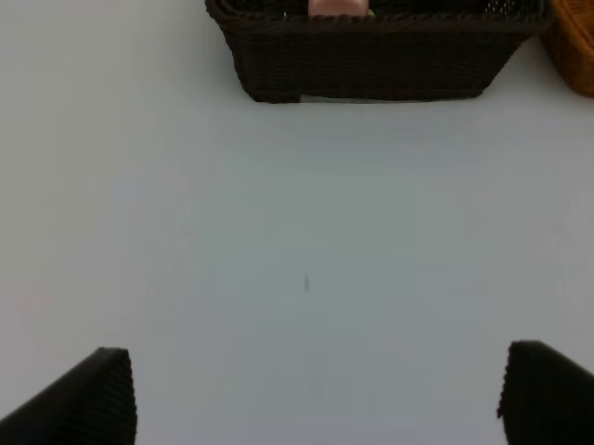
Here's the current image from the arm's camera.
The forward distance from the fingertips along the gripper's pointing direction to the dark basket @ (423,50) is 40.3 cm.
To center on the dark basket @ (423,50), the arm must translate right.
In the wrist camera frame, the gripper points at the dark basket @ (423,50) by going up.
